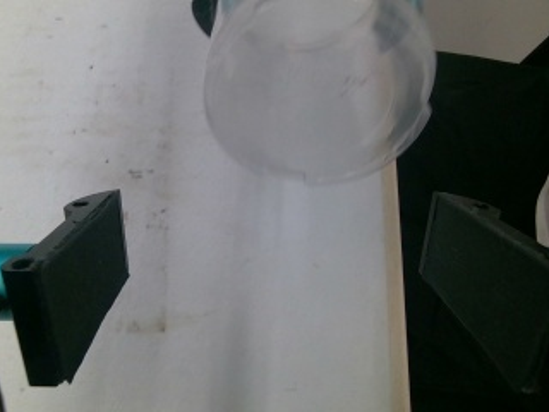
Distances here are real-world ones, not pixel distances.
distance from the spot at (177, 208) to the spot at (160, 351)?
0.088 metres
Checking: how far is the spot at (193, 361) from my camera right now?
0.222 metres
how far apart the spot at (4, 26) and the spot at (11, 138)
0.084 metres
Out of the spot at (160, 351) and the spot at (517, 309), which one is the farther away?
the spot at (160, 351)
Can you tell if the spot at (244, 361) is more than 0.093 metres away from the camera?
yes
